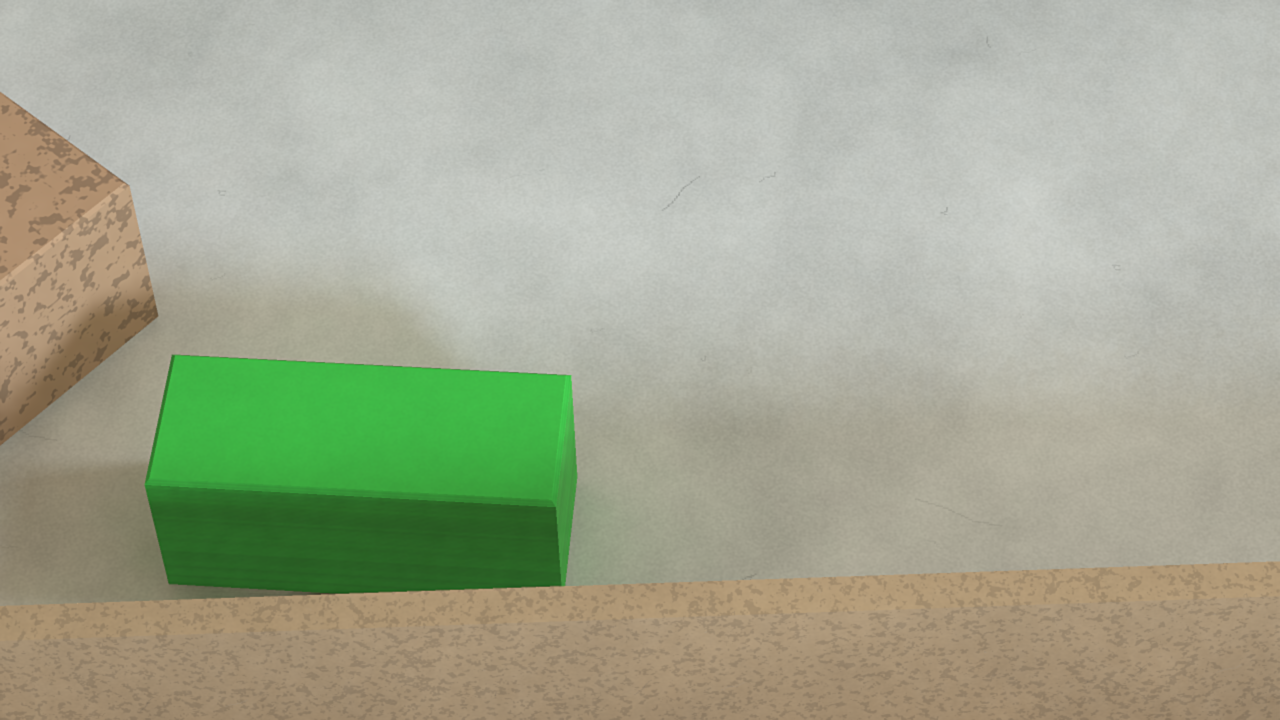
When the block at 361,476 and pixel 1254,139 are compared by distance to the camera, the closer is the block at 361,476.
The vector from pixel 485,387 to the block at 361,476 has a length of 0.03 metres.
Pixel 1165,654 and pixel 185,692 sit about 0.18 metres from each other.
The camera is separated from pixel 485,387 by 0.67 metres.
